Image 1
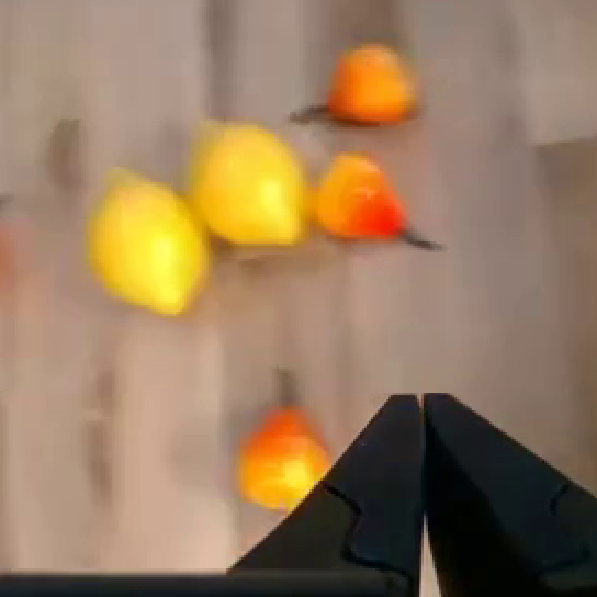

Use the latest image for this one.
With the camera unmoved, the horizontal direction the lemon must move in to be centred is right.
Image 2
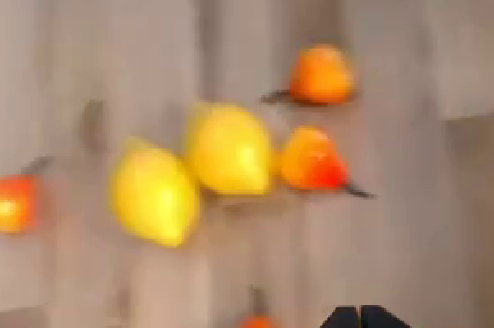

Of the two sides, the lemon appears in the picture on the left.
